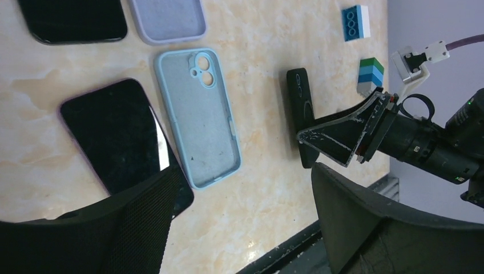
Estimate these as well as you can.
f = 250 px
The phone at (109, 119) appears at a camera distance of twenty-one centimetres.
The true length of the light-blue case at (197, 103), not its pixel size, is fifteen centimetres.
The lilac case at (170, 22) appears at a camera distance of twenty-five centimetres.
